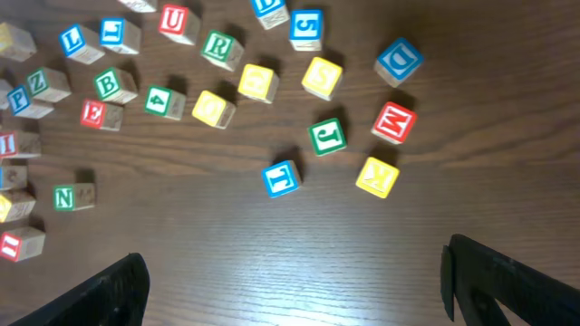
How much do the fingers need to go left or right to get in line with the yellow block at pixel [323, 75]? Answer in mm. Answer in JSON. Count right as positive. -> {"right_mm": 33}
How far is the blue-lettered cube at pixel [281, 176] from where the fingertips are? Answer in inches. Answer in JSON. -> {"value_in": 7.8}
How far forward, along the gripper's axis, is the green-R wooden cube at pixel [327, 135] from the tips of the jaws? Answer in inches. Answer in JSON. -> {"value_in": 7.8}
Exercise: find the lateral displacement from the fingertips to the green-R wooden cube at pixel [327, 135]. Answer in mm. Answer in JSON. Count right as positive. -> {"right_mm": 38}
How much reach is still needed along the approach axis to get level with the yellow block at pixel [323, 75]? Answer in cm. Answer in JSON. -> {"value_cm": 22.2}
